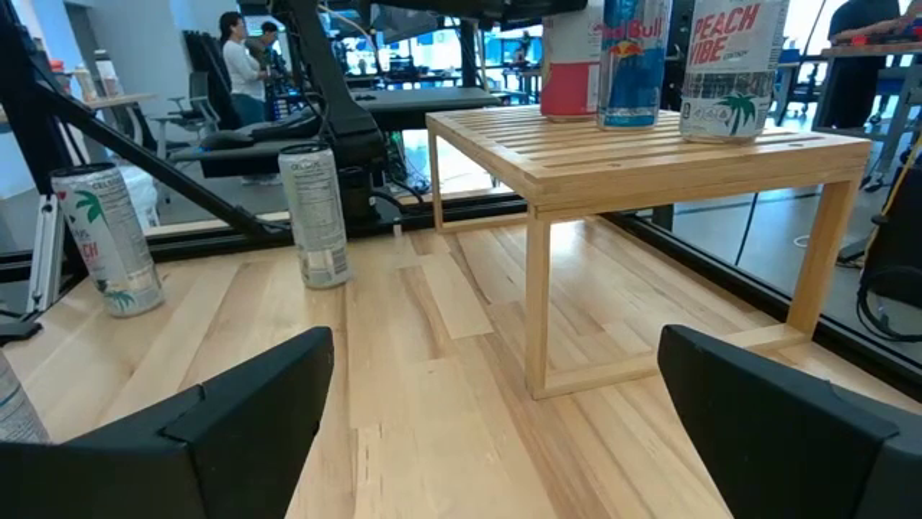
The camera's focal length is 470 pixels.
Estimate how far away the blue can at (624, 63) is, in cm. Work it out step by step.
Real span ≈ 5.1 cm
Endpoints: (601, 62), (663, 66)
Span in the image = sqrt((663 - 601)^2 + (66 - 62)^2) = 62 px
Depth = focal length * real span / span in the image = 470 * 5.1 / 62 = 38.7 cm
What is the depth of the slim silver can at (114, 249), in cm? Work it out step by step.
Real span ≈ 15.7 cm
Endpoints: (81, 167), (140, 312)
Span in the image = sqrt((140 - 81)^2 + (312 - 167)^2) = 157 px
Depth = focal length * real span / span in the image = 470 * 15.7 / 157 = 47.0 cm
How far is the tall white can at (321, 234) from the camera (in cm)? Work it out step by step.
Real span ≈ 15.8 cm
Endpoints: (303, 144), (332, 285)
Span in the image = sqrt((332 - 303)^2 + (285 - 144)^2) = 144 px
Depth = focal length * real span / span in the image = 470 * 15.8 / 144 = 51.6 cm
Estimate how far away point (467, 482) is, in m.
0.28
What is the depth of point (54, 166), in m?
0.57
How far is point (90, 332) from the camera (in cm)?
47.6
